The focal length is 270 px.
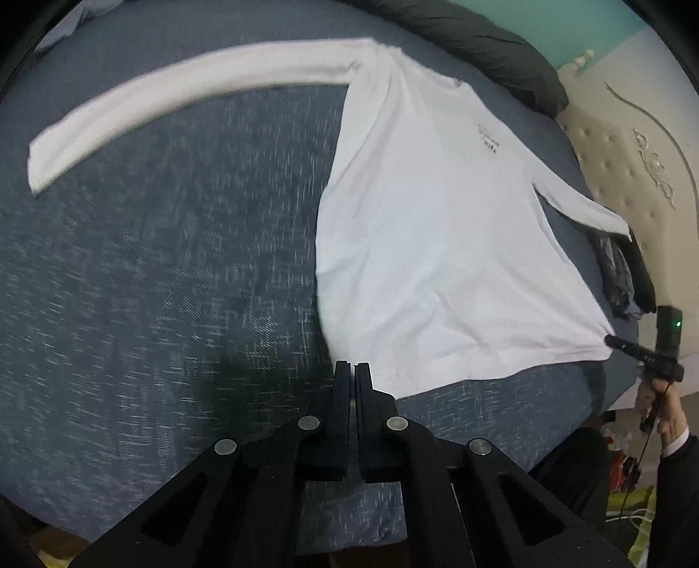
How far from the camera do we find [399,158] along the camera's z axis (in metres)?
0.279

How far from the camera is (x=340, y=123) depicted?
0.256 meters

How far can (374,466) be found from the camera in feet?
0.219

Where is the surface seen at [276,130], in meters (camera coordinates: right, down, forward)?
(-0.069, -0.172, 0.224)

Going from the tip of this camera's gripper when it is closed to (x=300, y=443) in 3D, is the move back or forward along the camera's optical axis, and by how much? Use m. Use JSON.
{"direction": "back", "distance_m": 0.058}

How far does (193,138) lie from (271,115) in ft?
0.283

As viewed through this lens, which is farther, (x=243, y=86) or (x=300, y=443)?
(x=243, y=86)

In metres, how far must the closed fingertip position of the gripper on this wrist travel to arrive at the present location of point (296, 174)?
0.178

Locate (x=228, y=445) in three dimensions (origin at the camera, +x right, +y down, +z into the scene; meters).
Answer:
(-0.035, 0.043, 0.067)

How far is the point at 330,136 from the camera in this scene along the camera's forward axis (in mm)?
246

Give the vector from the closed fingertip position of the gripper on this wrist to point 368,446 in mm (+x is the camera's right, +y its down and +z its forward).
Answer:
(7, 10, -56)

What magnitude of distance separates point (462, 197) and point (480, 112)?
34.7 centimetres

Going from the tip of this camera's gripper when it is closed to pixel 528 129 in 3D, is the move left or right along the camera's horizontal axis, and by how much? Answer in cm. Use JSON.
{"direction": "right", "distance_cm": 55.7}

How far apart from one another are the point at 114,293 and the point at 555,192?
785 millimetres

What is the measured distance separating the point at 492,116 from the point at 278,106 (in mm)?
518

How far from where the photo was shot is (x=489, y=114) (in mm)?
450

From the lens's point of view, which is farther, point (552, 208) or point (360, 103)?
point (552, 208)

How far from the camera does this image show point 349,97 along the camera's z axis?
275 mm

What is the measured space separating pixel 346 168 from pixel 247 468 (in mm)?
253

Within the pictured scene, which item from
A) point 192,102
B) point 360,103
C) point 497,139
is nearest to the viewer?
point 192,102

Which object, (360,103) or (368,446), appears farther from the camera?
(360,103)

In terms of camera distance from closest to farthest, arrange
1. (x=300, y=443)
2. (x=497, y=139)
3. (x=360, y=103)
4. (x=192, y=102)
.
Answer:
(x=300, y=443) < (x=192, y=102) < (x=360, y=103) < (x=497, y=139)

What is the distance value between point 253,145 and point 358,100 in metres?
0.172

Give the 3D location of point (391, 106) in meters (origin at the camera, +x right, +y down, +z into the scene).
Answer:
(0.064, -0.275, 0.304)

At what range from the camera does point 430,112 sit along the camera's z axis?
1.120 ft

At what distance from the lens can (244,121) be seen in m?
0.213

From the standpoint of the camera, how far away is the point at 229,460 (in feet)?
0.200
